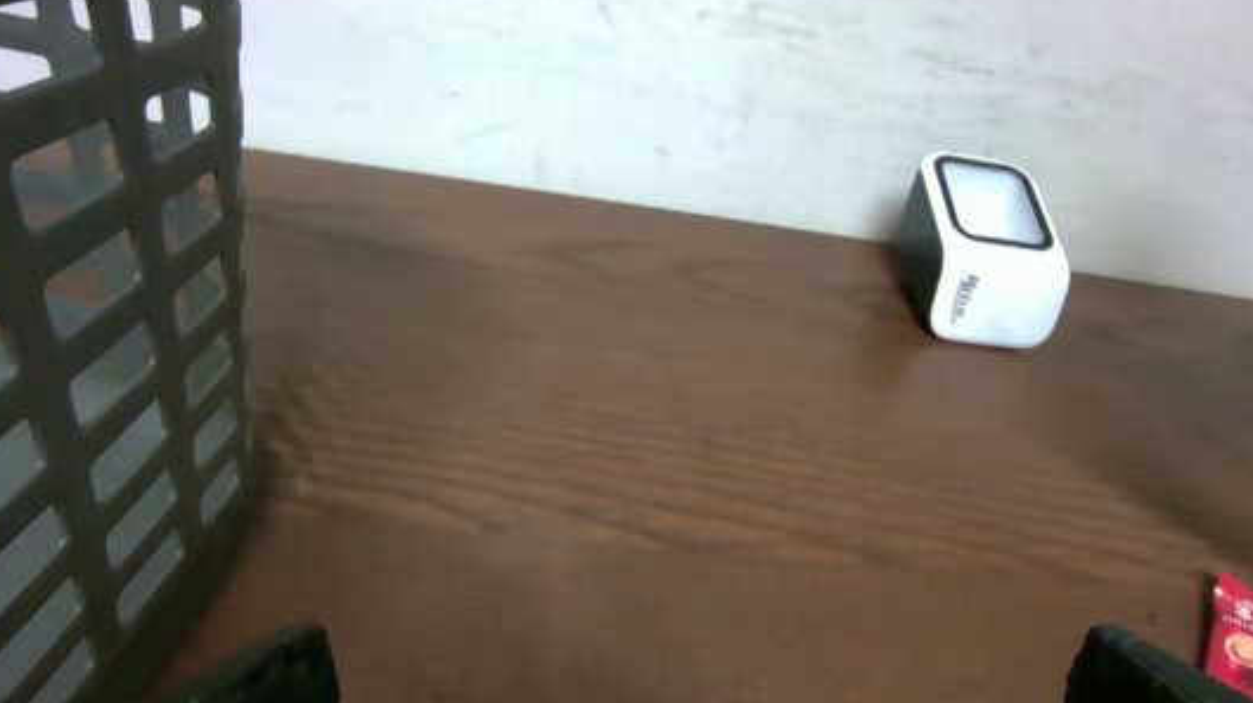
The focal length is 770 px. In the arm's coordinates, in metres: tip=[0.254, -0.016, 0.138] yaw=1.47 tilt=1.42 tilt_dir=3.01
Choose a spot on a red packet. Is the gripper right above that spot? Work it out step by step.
Red packet: at (1247, 633)
Where the gripper would land: below the image
Gap right in the image: about 0.270 m
Gap up in the image: about 0.155 m
Image right, in the arm's axes = (cos(yaw), sin(yaw)) = (cos(1.47), sin(1.47)) = (0.101, 0.995)
Image up, in the arm's axes = (-sin(yaw), cos(yaw)) = (-0.995, 0.101)
Move = gap right * image right + gap up * image up = 0.270 * (0.101, 0.995) + 0.155 * (-0.995, 0.101) = (-0.127, 0.284) m
Target = tip + move = (0.254, -0.016) + (-0.127, 0.284) = (0.127, 0.268) m
Length of the move = sqrt((-0.127)^2 + 0.284^2) = 0.311 m
Lined up (within 0.02 m)? 0.311 >= 0.02, so no
